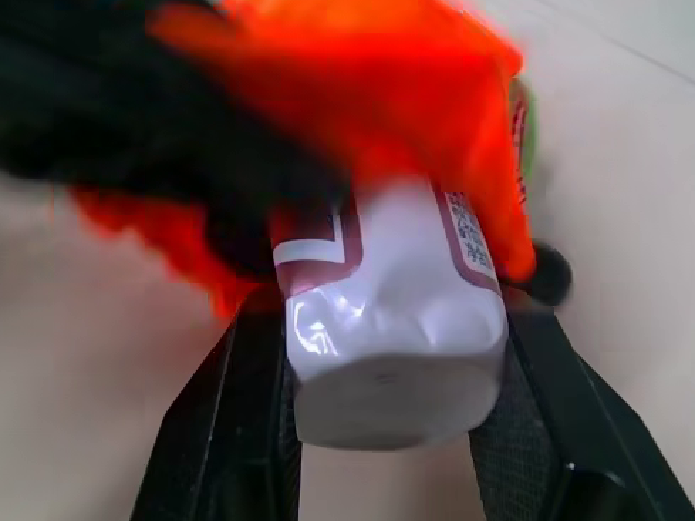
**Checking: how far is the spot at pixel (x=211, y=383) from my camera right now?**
6.5 cm

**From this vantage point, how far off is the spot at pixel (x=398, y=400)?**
7.0 cm

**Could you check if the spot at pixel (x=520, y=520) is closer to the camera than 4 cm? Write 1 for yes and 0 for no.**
0

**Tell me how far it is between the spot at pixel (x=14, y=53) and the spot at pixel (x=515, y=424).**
7.4 cm

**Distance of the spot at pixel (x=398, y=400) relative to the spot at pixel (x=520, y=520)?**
1.9 cm

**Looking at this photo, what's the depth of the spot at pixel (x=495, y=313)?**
6.9 cm

